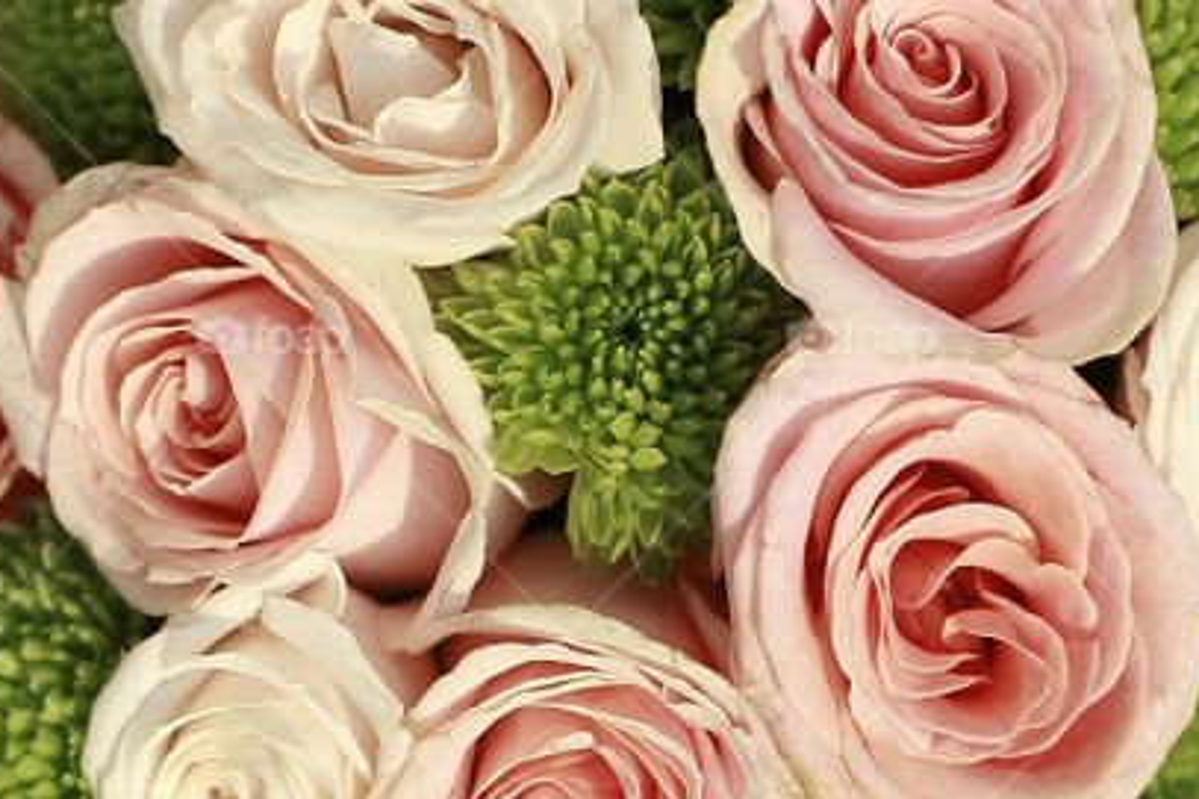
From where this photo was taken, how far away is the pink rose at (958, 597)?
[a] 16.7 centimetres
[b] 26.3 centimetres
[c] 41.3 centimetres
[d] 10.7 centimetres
c
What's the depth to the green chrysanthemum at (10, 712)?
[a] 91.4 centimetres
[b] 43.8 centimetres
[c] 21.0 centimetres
b
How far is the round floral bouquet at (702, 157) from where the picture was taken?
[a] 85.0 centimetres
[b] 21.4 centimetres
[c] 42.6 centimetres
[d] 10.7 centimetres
c
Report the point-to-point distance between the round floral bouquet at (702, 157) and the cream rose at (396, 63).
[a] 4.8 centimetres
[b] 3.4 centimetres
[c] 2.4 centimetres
b
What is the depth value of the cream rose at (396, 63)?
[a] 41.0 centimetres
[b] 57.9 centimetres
a
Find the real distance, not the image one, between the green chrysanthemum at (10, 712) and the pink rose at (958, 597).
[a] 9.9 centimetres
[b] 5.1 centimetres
a
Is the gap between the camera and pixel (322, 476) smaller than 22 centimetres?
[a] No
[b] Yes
a
